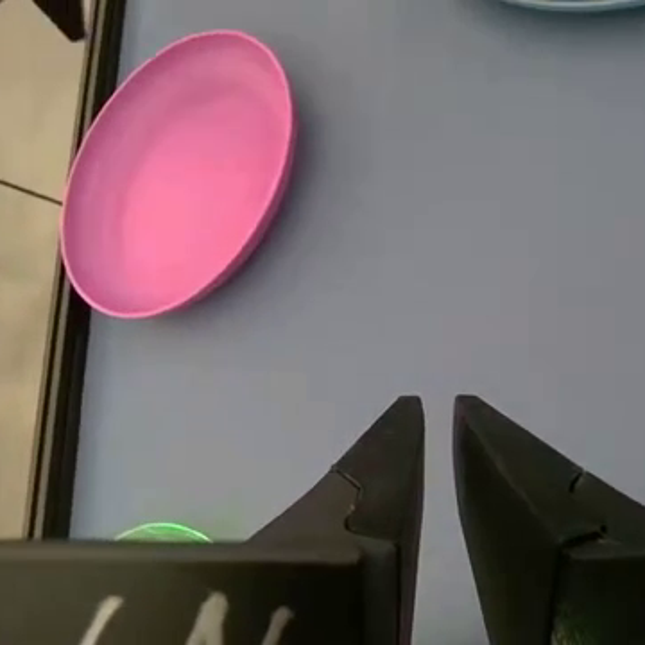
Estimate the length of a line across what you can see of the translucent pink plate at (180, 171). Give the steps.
Physical span ~ 19.6 cm
Opposite edges: (109, 315), (249, 36)
Span in pixels = sqrt((249 - 109)**2 + (315 - 36)**2) = 312 px
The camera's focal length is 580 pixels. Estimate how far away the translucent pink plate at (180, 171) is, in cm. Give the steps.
Distance = focal length * physical span / span in pixels = 580 * 19.6 / 312 = 36.4 cm
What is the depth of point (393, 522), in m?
0.061
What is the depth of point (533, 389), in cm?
24.8
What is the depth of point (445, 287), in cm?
28.0
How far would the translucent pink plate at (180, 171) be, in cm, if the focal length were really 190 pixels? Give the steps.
Distance = focal length * physical span / span in pixels = 190 * 19.6 / 312 = 11.9 cm
